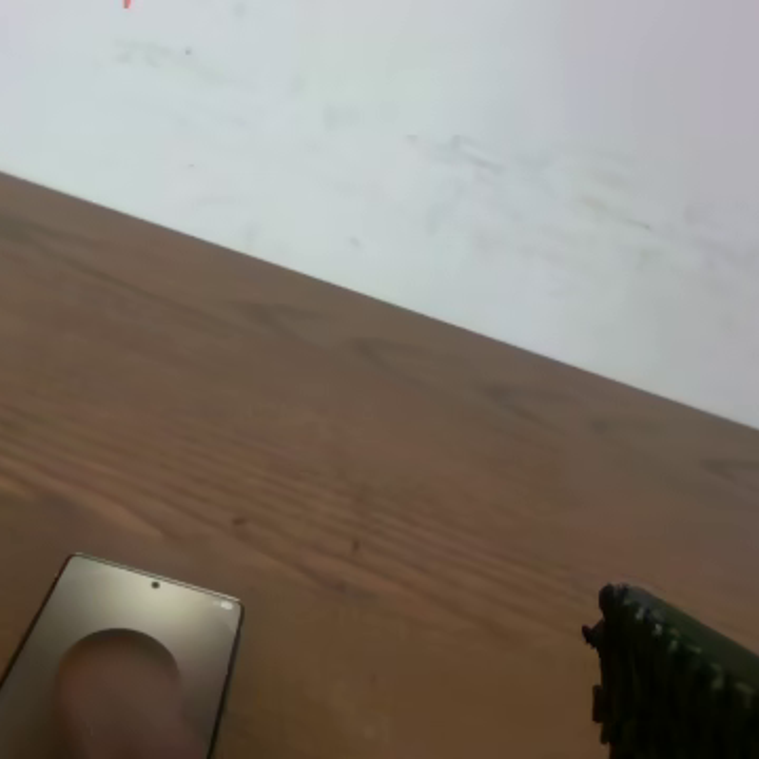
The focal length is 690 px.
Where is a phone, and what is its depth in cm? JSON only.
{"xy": [114, 684], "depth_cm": 24.4}
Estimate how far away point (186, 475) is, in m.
0.356
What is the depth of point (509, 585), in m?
0.364
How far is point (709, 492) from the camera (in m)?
0.523
